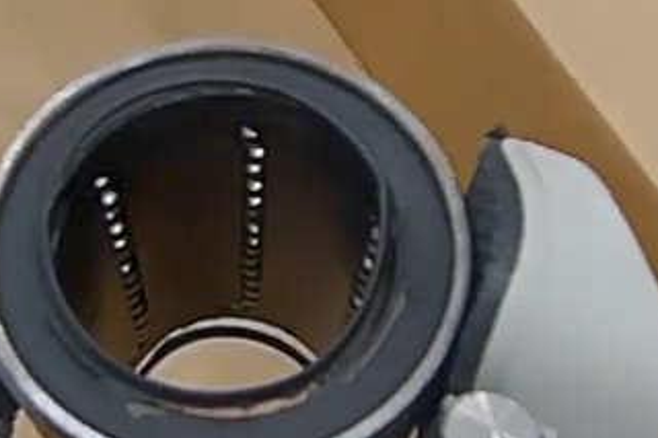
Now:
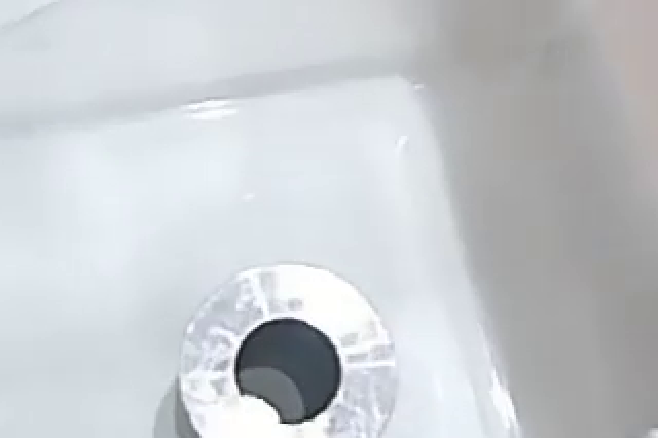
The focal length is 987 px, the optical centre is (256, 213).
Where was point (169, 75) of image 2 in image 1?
out of view
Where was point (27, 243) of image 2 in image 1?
out of view
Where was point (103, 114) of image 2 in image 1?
out of view
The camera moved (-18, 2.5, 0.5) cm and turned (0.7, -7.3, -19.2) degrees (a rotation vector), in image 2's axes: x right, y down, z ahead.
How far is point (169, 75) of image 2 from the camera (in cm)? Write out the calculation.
Match in image 1: out of view, so can't triangulate
Estimated depth ≈ 23.0 cm
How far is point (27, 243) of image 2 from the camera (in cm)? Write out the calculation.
Match in image 1: out of view, so can't triangulate
Estimated depth ≈ 22.7 cm
